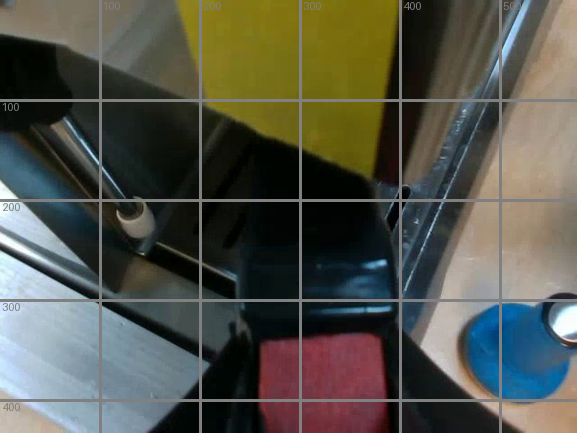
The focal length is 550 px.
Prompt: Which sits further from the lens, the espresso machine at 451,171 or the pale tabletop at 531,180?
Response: The pale tabletop

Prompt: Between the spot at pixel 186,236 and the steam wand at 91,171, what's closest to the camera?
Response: The steam wand at 91,171

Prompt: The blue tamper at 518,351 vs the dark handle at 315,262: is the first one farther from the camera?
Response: Yes

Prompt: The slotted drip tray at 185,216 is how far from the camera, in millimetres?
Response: About 260 millimetres

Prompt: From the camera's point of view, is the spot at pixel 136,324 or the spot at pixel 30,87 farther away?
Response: The spot at pixel 136,324

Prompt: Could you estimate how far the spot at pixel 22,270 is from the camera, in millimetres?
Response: About 255 millimetres

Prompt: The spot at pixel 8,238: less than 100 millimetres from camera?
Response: No

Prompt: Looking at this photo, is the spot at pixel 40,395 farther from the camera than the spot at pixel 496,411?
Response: No

